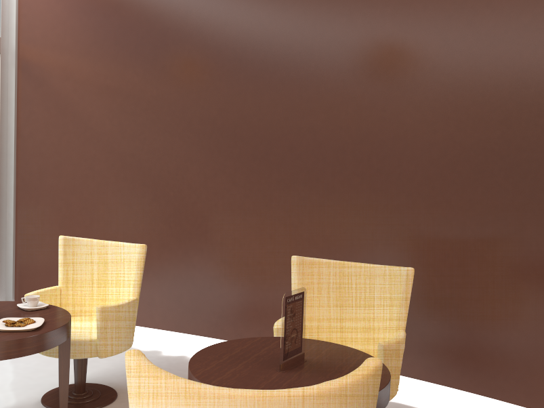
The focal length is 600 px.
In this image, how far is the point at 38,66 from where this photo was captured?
5.49 metres

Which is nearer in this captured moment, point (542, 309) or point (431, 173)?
point (542, 309)

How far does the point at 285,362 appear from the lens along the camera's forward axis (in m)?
2.59

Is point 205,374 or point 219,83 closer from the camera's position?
point 205,374

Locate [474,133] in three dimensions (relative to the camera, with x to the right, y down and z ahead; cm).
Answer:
(132, -46, 394)

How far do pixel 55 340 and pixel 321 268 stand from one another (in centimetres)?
156

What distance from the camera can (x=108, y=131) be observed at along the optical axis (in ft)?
17.3

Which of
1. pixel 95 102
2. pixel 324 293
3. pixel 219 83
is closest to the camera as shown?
pixel 324 293

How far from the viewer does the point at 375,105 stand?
4.31m

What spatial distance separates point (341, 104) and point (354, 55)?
361 millimetres

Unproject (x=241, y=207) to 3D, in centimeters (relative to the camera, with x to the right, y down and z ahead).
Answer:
(-25, 3, 485)

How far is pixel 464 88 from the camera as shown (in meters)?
3.97

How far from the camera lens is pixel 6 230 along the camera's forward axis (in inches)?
223

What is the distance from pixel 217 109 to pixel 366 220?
154cm

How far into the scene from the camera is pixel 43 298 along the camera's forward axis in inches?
156

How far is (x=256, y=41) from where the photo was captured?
4730mm

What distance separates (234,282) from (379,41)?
218 cm

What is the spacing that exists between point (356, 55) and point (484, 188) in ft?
4.32

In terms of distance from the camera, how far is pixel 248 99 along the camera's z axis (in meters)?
4.78

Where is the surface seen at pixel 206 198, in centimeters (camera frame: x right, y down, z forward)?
(-55, -5, 497)

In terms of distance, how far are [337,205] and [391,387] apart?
1.66 meters

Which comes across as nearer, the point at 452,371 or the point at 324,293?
the point at 324,293

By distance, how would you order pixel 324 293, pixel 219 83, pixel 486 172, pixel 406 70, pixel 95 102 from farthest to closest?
pixel 95 102
pixel 219 83
pixel 406 70
pixel 486 172
pixel 324 293
